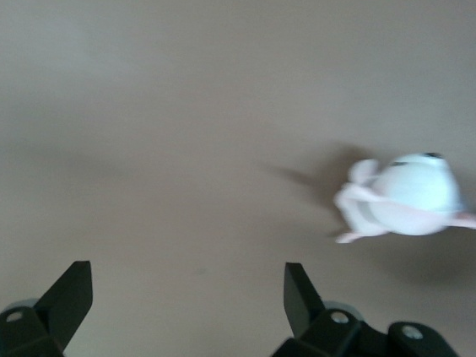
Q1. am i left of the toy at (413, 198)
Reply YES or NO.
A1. YES.

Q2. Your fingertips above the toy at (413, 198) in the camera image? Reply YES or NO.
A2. NO.

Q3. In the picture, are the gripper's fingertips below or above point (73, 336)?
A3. Above.

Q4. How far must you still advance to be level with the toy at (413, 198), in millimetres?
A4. Approx. 229 millimetres.

